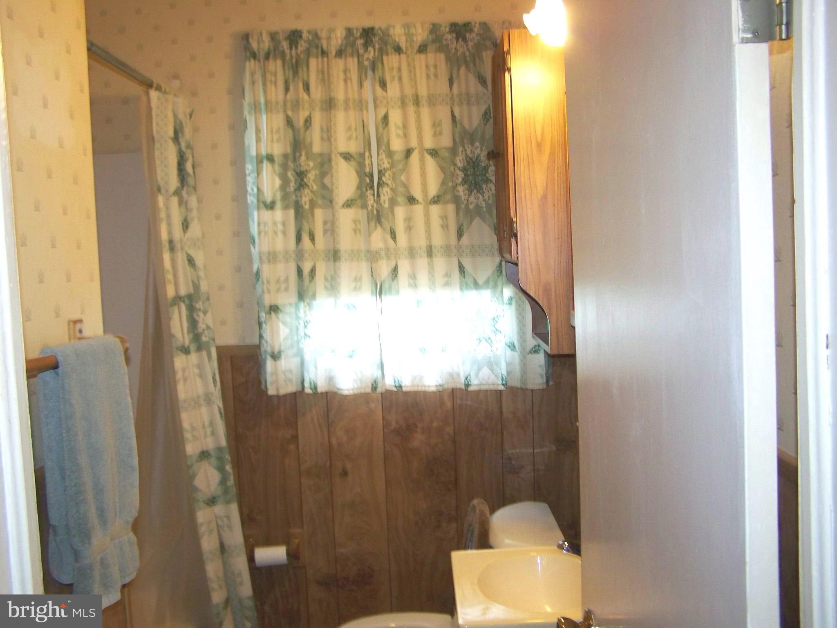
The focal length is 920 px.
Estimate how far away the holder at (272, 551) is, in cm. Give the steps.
Endpoints: (247, 550), (304, 547)
Actual size ≈ 18.6 cm
Size in pixels = √((304 − 247)² + (550 − 547)²) = 57 px
Distance = focal length × actual size / size in pixels = 920 × 18.6 / 57 = 300.2 cm
